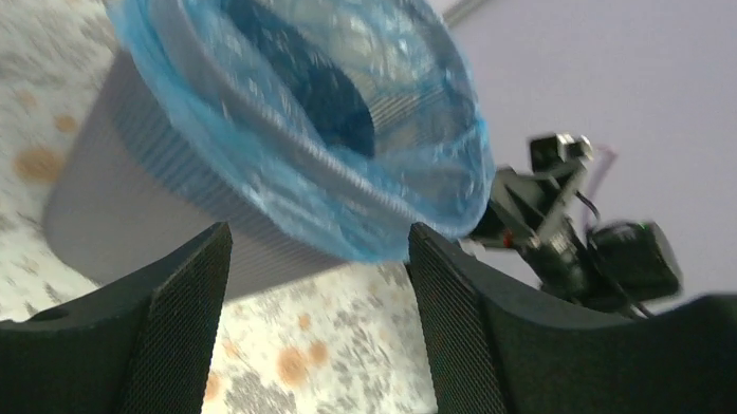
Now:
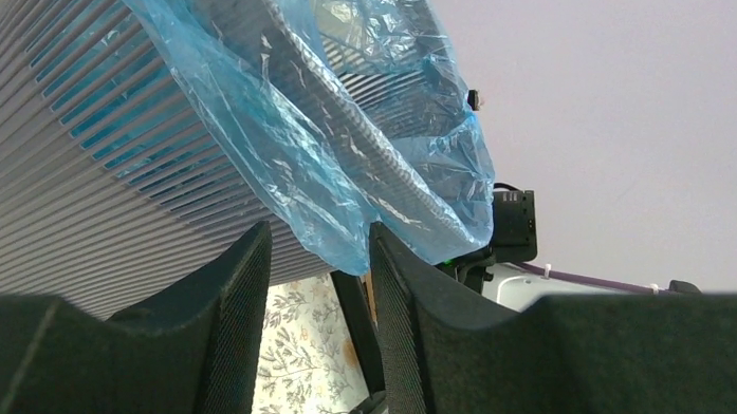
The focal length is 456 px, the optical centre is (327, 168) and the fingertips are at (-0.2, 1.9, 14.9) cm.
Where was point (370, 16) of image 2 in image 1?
[388, 47]
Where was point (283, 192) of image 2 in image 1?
[257, 192]
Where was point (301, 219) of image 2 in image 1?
[279, 212]
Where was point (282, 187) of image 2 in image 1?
[255, 188]
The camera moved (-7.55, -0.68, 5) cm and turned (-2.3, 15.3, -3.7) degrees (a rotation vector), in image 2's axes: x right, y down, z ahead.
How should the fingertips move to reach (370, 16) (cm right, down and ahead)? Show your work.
Same point in image 1: (388, 47)
Lens distortion: small
Without the rotation = (388, 47) rotated by (2.3, -15.3, 3.7) degrees = (274, 28)
Shift in x = 274 - 370 = -96 px
Pixels from centre = 274 - 327 = -53 px
Depth = (focal length · move right - pixels from centre · move ahead) / shift = (456 · (-7.55) - (-53) · 5) / (-96) = (-3442.8 - (-265)) / (-96) = -3177.8 / (-96) = 33.1 cm
Right of the camera = (x - centre x) · depth / focal length = (370 - 327) · 33.1 / 456 = 3.1 cm
Down from the camera = (y - centre y) · depth / focal length = (16 - 168) · 33.1 / 456 = -11.0 cm
Offset = (right, down, depth) - fingertips = (3.1, -11.0, 33.1) - (-0.2, 1.9, 14.9) = (3.3, -12.9, 18.2) cm
Is that point where the fingertips would close? no
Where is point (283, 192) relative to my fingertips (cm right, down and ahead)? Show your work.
Same point in image 1: (257, 192)
Lens distortion: small
Without the rotation = (257, 192) rotated by (2.3, -15.3, 3.7) degrees = (123, 166)
Shift in x = 123 - 283 = -160 px
Pixels from centre = 123 - 327 = -204 px
Depth = (focal length · move right - pixels from centre · move ahead) / shift = (456 · (-7.55) - (-204) · 5) / (-160) = (-3442.8 - (-1020)) / (-160) = -2422.8 / (-160) = 15.1 cm
Right of the camera = (x - centre x) · depth / focal length = (283 - 327) · 15.1 / 456 = -1.5 cm
Down from the camera = (y - centre y) · depth / focal length = (192 - 168) · 15.1 / 456 = 0.8 cm
Offset = (right, down, depth) - fingertips = (-1.5, 0.8, 15.1) - (-0.2, 1.9, 14.9) = (-1.3, -1.1, 0.2) cm
Is that point where the fingertips would close? maybe
